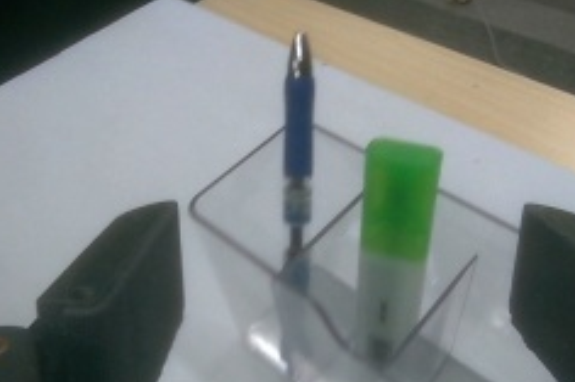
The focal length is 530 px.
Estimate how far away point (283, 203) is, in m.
0.219
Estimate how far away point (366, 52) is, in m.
0.450
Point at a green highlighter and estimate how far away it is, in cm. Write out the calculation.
Location: (400, 164)
Opposite edges: (360, 246), (425, 255)
Apparent span = sqrt((425 - 360)^2 + (255 - 246)^2) = 66 px
True span ≈ 2.3 cm
Depth = focal length * true span / apparent span = 530 * 2.3 / 66 = 18.5 cm
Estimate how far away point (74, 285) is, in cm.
7.0
